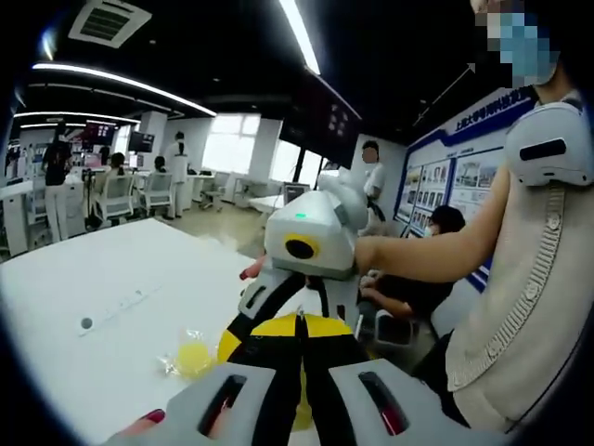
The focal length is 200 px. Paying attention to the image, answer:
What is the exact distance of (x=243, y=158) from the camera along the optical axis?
16.509ft

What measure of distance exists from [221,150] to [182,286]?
546.2cm

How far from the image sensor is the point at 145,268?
0.516 metres

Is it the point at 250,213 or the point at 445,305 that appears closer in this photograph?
the point at 445,305

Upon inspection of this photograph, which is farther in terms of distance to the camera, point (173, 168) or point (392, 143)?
point (392, 143)

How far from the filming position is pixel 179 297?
46.5 cm

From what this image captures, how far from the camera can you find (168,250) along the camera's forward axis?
69.2cm

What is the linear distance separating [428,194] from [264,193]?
3758 millimetres

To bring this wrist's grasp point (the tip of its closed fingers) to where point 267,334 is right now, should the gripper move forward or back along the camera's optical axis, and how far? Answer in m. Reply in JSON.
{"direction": "back", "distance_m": 0.042}

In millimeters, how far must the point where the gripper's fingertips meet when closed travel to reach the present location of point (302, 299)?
544

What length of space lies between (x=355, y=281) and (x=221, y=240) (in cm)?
303.9

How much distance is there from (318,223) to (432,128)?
364.2cm

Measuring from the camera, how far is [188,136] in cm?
511.0

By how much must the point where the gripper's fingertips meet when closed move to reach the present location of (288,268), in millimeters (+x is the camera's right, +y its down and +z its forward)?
(-9, -8, 56)

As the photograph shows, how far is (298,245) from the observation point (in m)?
0.145

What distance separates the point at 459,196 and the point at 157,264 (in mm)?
2528

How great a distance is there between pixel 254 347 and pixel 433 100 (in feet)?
10.997

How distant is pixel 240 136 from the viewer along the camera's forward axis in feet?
16.254

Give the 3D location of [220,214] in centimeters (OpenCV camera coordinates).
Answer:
(-184.6, -20.7, 424.3)

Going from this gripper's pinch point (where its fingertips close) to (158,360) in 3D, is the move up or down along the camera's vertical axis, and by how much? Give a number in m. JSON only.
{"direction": "down", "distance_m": 0.232}

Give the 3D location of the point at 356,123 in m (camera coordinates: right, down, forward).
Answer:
(0.335, -0.600, 1.038)

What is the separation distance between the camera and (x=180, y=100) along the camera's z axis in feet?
10.904

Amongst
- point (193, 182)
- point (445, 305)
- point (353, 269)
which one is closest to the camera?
point (353, 269)

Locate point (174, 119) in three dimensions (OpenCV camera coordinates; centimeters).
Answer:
(-434.9, -357.8, 505.3)

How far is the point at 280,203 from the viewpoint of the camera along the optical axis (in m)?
2.598

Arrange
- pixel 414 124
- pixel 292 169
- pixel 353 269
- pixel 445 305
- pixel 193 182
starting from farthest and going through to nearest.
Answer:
pixel 292 169 → pixel 193 182 → pixel 414 124 → pixel 445 305 → pixel 353 269

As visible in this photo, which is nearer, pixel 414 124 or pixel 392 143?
pixel 414 124
